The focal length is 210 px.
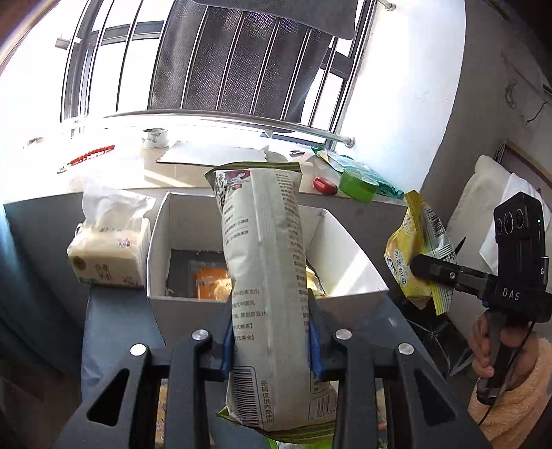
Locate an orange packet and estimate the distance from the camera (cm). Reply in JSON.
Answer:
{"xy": [210, 283], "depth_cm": 32.1}

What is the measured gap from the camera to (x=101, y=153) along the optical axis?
1.305ft

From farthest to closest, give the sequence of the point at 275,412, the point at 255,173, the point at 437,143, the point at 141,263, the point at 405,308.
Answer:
the point at 405,308 → the point at 437,143 → the point at 141,263 → the point at 255,173 → the point at 275,412

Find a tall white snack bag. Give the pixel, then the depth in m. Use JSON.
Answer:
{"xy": [266, 276], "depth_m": 0.090}

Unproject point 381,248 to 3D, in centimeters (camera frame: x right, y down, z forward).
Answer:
(39.2, 3.2, 69.3)

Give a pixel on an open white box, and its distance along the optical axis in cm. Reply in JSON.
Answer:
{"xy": [179, 221], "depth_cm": 33.6}

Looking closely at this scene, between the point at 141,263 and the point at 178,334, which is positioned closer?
the point at 178,334

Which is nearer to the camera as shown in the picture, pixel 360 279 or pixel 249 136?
pixel 360 279

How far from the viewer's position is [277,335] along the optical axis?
3.12 inches

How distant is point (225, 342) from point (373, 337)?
33.9 centimetres

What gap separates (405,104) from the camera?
56.5 centimetres

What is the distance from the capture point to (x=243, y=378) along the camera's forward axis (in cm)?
7.5

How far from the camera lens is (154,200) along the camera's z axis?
30.2 cm

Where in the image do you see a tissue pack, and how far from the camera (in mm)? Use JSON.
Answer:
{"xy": [110, 256], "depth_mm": 235}

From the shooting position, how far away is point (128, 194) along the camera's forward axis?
0.282 metres

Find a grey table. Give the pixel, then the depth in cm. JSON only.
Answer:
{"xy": [114, 321], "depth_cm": 22.7}

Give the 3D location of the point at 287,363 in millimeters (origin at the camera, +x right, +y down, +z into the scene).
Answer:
(6, 51, 76)

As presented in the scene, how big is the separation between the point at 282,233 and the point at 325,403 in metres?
0.086

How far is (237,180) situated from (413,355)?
12.6 cm

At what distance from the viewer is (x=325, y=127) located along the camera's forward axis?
2.888 feet

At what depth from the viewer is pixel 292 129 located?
2.528 ft

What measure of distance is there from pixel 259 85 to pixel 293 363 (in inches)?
32.08
